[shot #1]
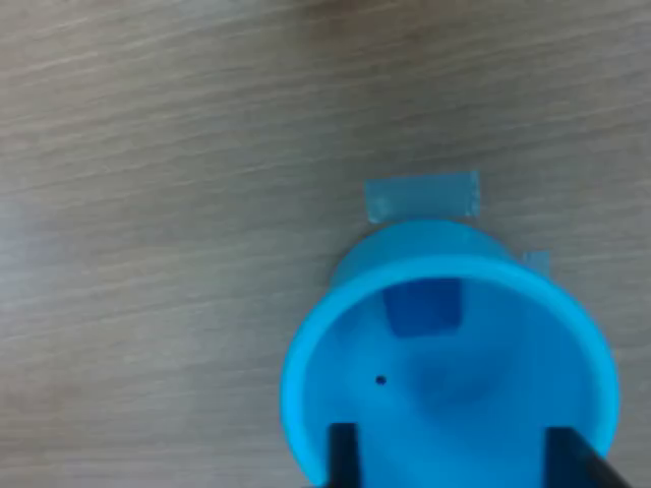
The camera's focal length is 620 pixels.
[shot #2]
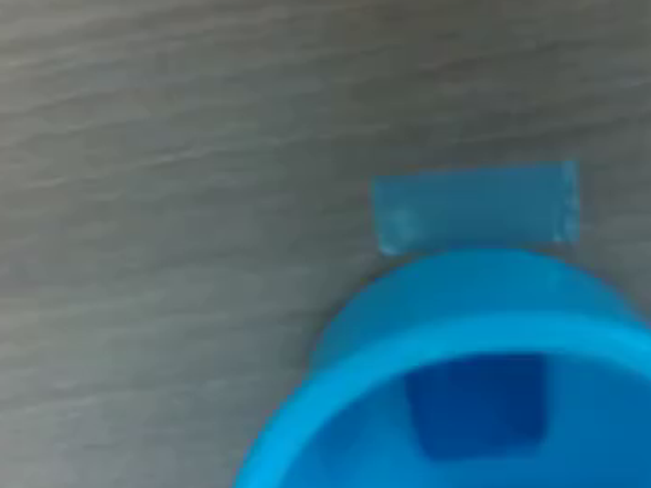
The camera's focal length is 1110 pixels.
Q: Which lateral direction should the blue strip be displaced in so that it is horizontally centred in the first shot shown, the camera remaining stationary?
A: Left.
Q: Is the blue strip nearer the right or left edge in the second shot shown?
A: Right.
